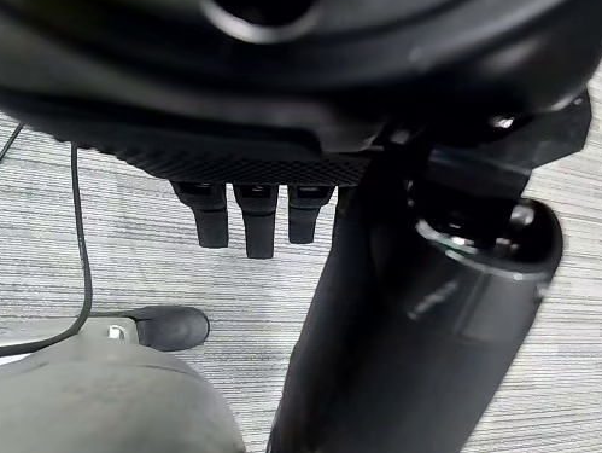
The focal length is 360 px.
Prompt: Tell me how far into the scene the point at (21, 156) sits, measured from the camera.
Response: 524 millimetres.

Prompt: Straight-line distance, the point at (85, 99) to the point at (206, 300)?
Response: 544 millimetres.

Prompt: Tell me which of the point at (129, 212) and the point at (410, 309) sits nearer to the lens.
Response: The point at (410, 309).

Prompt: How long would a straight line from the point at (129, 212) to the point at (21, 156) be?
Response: 158 millimetres.

